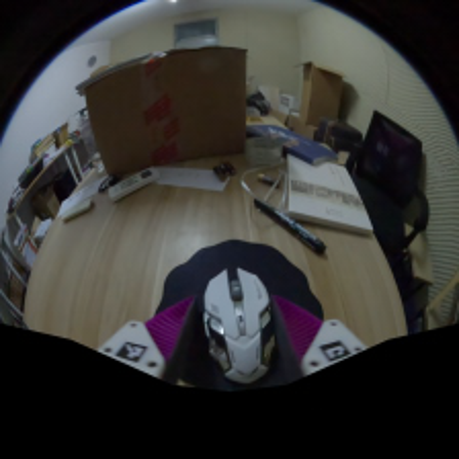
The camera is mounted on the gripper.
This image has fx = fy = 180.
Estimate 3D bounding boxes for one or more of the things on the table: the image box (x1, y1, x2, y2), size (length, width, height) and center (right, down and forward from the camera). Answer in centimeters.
black marker pen: [254, 199, 326, 254]; [13.9, 1.6, 1.6]; [9.2, -0.6, 27.0] cm

